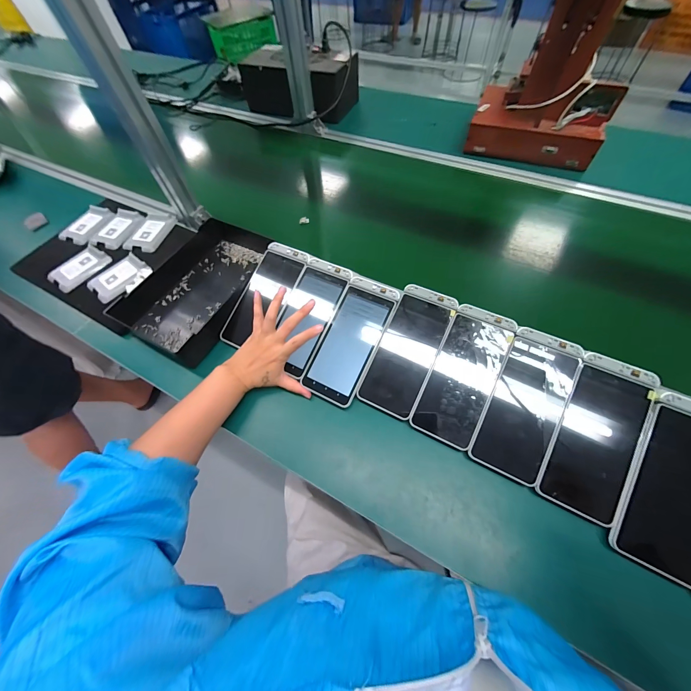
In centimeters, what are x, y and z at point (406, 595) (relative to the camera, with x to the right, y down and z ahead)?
(5.5, 22.3, 25.9)

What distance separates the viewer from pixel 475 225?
114.8 cm

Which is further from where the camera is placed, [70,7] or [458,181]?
[458,181]

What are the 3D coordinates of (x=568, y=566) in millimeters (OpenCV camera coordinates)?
(249, 247, 325)

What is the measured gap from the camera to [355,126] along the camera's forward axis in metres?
0.932

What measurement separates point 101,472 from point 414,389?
0.362 m

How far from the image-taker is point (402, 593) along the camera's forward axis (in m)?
0.262

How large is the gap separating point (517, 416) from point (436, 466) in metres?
0.119

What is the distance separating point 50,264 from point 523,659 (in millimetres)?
919

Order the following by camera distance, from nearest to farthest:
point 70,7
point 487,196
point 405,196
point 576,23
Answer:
1. point 70,7
2. point 576,23
3. point 487,196
4. point 405,196

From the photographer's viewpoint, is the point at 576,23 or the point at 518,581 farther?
the point at 576,23

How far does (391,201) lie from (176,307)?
1.073 metres

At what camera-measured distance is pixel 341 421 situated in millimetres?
401

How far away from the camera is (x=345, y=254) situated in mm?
1437

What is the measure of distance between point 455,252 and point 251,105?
0.903m

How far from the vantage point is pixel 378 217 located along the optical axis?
1335 millimetres

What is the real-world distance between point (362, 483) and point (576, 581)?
252 mm

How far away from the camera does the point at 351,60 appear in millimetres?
776

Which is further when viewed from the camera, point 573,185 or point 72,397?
point 72,397

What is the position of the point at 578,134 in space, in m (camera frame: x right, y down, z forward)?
(0.480, -0.433, 0.598)

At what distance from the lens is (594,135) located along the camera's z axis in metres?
0.599

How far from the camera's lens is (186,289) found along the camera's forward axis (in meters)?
0.537

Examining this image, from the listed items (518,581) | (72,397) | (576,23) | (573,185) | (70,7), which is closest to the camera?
(518,581)
